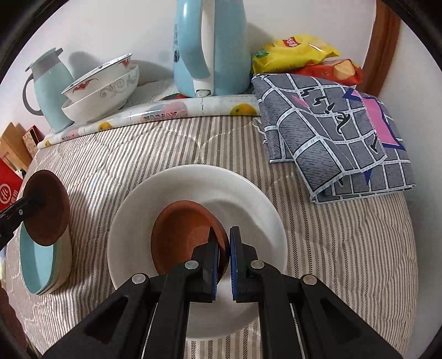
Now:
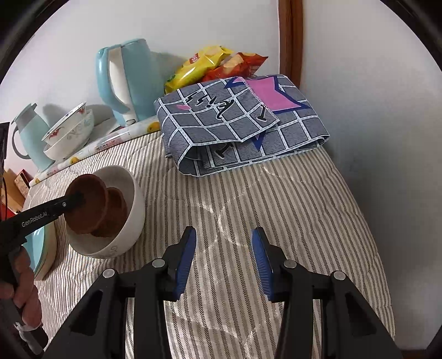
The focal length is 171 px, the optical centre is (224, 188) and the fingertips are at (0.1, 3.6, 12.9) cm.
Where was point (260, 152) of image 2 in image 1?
[368, 185]
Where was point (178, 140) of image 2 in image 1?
[320, 156]
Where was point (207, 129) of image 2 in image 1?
[337, 147]
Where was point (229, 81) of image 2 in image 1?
[347, 91]
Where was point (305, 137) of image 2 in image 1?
[402, 181]
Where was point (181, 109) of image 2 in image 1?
[301, 105]
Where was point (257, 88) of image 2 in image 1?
[368, 110]
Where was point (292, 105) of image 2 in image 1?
[393, 141]
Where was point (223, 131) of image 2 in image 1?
[348, 154]
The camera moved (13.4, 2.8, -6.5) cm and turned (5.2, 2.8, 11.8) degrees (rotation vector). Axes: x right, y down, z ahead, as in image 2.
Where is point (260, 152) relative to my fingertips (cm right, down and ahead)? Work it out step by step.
In image 1: (368, 185)
Lens distortion: too large to triangulate
Estimated depth ~ 25.0 cm
Right of the camera ~ 5.4 cm
Down from the camera ~ -5.5 cm
Offset = (right, down, depth) - fingertips = (5.4, -5.5, 25.0) - (0.1, 3.6, 12.9) = (5.3, -9.1, 12.1) cm
Would closing now pinch that exact spot? no
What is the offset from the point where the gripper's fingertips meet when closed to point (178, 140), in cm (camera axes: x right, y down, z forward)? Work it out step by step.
In image 1: (320, 156)
Lens distortion: too large to triangulate
Estimated depth ~ 20.7 cm
Right of the camera ~ -5.9 cm
Down from the camera ~ -6.1 cm
Offset = (right, down, depth) - fingertips = (-5.9, -6.1, 20.7) - (0.1, 3.6, 12.9) = (-6.0, -9.7, 7.8) cm
Would closing now pinch that exact spot? no
